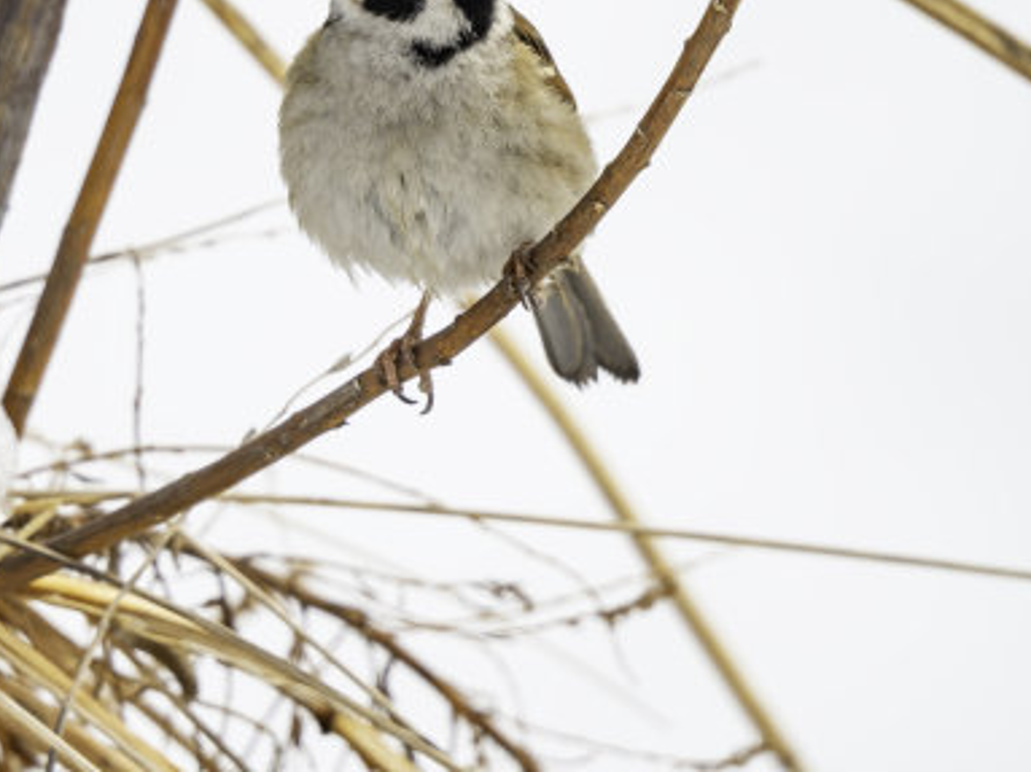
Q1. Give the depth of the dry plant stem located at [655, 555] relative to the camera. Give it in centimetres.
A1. I'd say 57.9 centimetres.

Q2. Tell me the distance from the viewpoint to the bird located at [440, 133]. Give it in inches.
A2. Approximately 23.5 inches.

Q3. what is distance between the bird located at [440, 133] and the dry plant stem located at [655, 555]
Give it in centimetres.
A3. approx 10.8 centimetres

